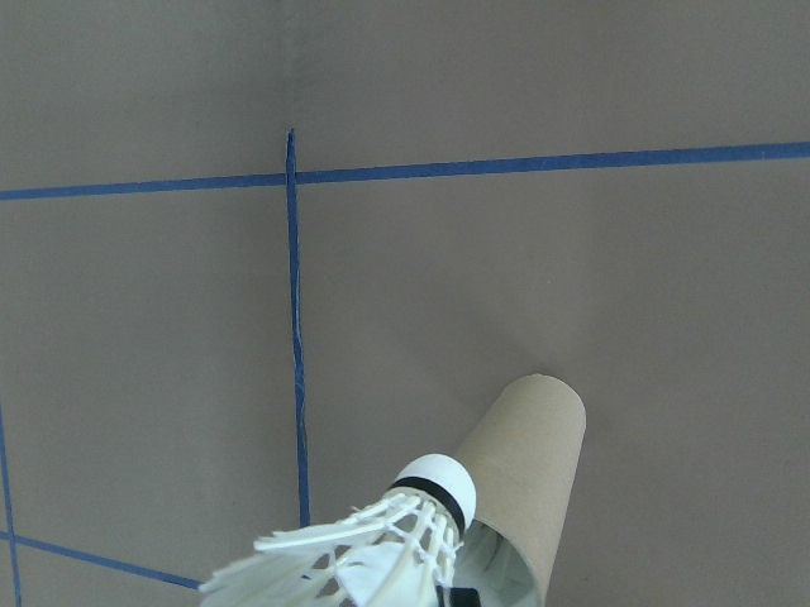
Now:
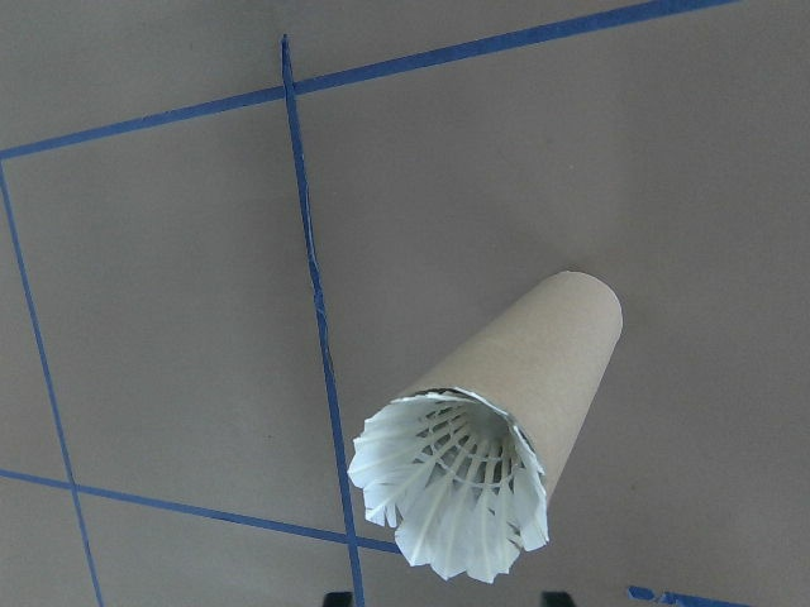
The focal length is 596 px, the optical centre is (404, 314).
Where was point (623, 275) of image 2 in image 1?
[588, 382]
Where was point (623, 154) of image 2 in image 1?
[595, 277]
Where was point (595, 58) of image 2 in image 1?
[576, 192]
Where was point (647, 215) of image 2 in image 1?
[612, 332]
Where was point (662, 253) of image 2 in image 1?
[623, 367]
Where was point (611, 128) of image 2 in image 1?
[586, 253]
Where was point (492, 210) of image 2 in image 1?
[474, 311]
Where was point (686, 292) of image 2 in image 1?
[642, 404]
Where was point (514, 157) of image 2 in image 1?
[498, 267]
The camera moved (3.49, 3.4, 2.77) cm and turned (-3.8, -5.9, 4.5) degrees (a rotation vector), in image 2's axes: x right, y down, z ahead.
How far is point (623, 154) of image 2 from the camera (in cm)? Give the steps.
Match in image 1: (595, 277)
Lens distortion: small
With the camera's turn undone = (595, 277) rotated by (3.8, 5.9, -4.5) degrees = (662, 217)
Parallax in y = 217 - 154 = 63 px
Pixels from centre = 217 - 314 = -97 px
Depth = (focal length * move down - pixels from centre * move ahead) / parallax = (596 * 3.4 - (-97) * 2.77) / 63 = (2026.4 - (-268.69)) / 63 = 2295.09 / 63 = 36.4 cm
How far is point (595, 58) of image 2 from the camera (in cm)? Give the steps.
Match in image 1: (576, 192)
Lens distortion: small
With the camera's turn undone = (576, 192) rotated by (3.8, 5.9, -4.5) degrees = (636, 129)
Parallax in y = 129 - 58 = 71 px
Pixels from centre = 129 - 314 = -185 px
Depth = (focal length * move down - pixels from centre * move ahead) / parallax = (596 * 3.4 - (-185) * 2.77) / 71 = (2026.4 - (-512.45)) / 71 = 2538.85 / 71 = 35.8 cm
